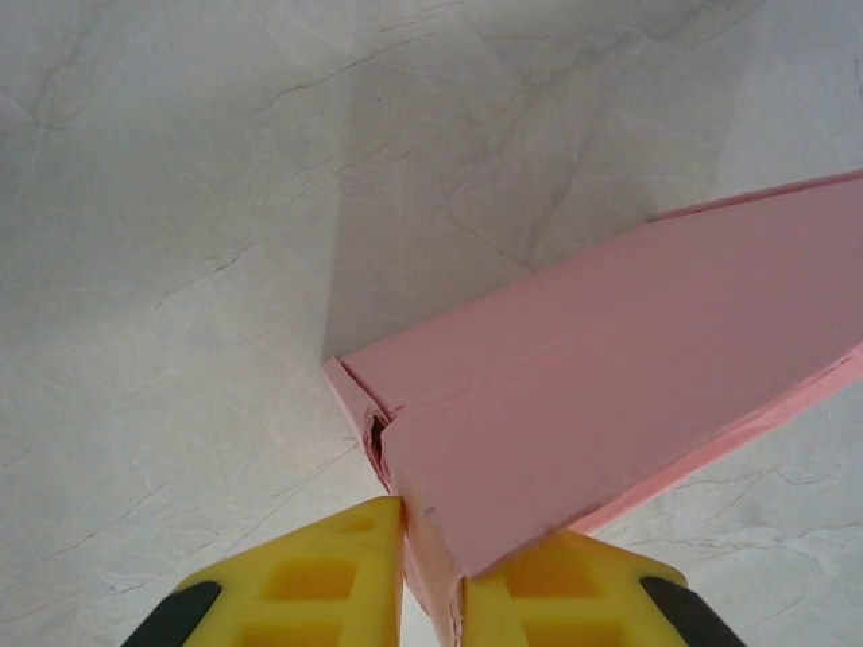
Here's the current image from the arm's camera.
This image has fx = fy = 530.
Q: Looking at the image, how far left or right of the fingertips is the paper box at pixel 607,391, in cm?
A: Right 3.2 cm
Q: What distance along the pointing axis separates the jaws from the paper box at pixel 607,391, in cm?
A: 1.2 cm
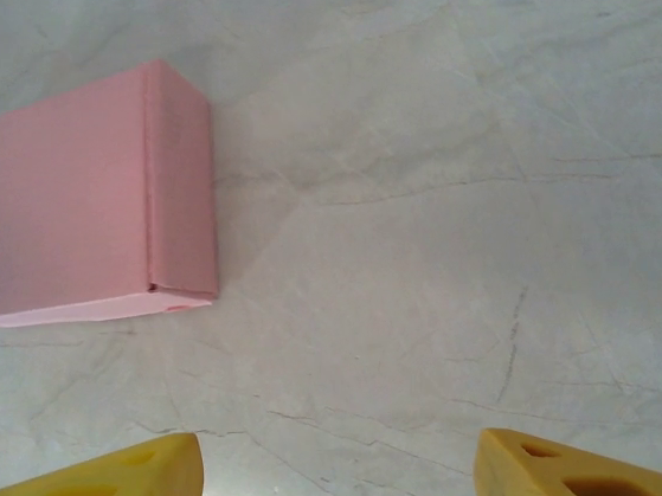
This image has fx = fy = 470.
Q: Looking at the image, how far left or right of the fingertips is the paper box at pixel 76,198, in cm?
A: Left 11.5 cm
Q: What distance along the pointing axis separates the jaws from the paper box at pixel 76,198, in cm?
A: 13.2 cm
